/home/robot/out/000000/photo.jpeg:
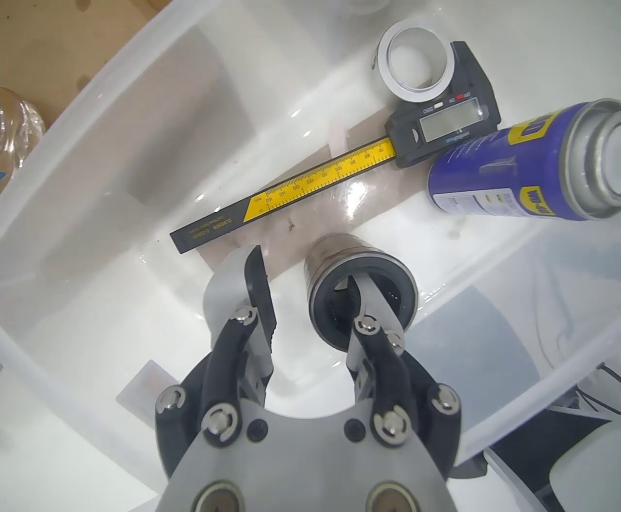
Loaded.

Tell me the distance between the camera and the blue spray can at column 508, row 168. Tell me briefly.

Approximately 9.6 cm.

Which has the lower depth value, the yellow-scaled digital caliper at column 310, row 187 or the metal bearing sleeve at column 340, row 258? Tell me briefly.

The metal bearing sleeve, I think.

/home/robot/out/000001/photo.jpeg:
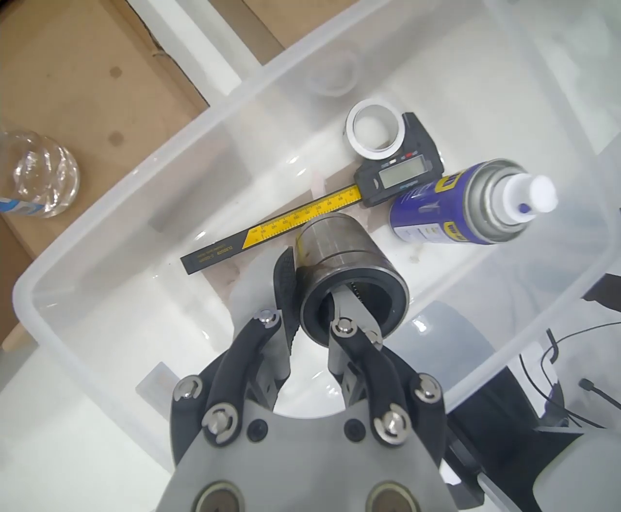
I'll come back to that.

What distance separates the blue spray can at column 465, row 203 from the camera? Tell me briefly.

Depth: 11.5 cm.

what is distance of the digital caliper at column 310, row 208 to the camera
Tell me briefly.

Somewhere near 19.4 cm.

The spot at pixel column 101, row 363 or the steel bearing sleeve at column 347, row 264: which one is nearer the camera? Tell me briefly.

Should be the steel bearing sleeve at column 347, row 264.

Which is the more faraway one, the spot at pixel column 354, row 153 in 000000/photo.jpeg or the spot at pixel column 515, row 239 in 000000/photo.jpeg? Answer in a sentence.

It would be the spot at pixel column 515, row 239 in 000000/photo.jpeg.

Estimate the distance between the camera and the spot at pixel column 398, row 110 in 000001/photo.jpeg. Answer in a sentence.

Its depth is about 19.9 cm.

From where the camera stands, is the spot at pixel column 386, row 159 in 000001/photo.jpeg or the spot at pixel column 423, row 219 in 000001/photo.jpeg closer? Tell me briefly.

the spot at pixel column 423, row 219 in 000001/photo.jpeg

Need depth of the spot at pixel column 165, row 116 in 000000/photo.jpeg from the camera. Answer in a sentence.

The camera is 14.9 cm from the spot at pixel column 165, row 116 in 000000/photo.jpeg.

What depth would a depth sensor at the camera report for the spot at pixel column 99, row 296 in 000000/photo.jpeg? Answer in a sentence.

Its depth is about 17.7 cm.

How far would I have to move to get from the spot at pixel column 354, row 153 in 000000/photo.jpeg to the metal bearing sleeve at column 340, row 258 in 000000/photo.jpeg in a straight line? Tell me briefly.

Somewhere around 7.9 cm.

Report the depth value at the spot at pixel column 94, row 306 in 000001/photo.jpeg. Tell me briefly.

Roughly 20.0 cm from the viewpoint.

